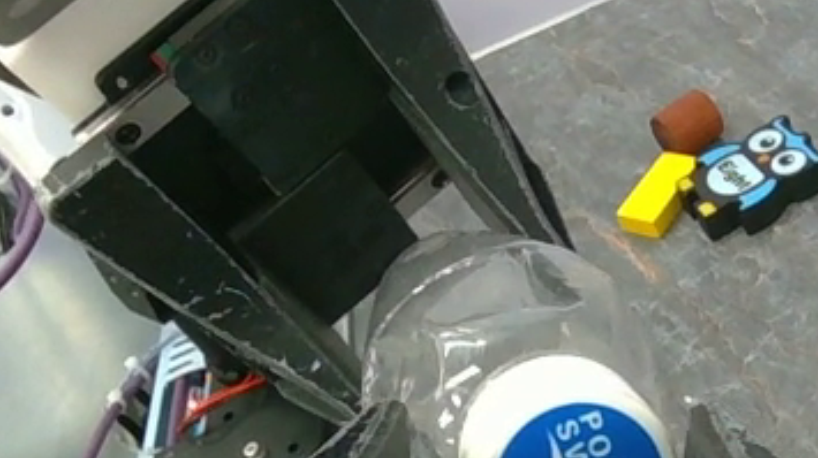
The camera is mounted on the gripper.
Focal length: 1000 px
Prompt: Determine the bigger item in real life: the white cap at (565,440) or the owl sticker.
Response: The owl sticker.

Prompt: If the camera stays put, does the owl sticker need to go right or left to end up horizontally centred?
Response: Left.

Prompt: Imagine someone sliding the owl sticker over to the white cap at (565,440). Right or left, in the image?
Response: Left.

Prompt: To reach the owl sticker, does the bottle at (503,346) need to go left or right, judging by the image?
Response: Right.

